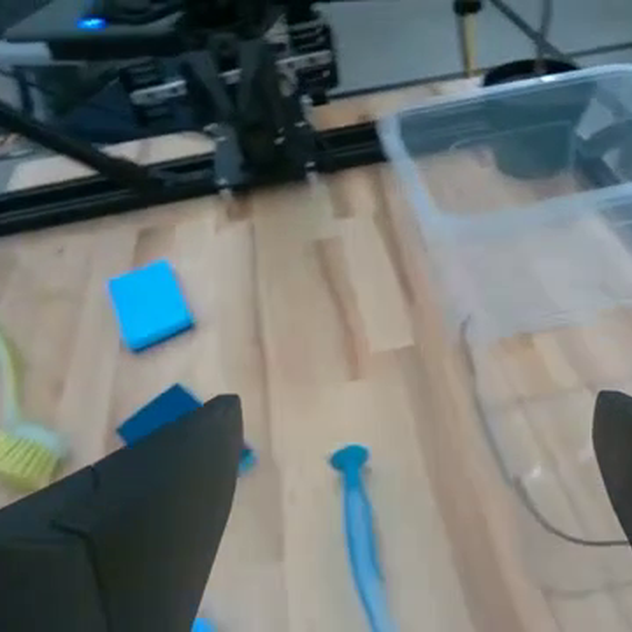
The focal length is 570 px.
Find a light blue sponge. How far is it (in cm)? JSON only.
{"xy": [148, 297], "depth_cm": 55.9}
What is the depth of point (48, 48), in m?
1.042
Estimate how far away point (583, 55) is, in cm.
280.8
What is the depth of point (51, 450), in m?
0.440
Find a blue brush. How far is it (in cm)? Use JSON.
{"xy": [350, 457], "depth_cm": 40.8}
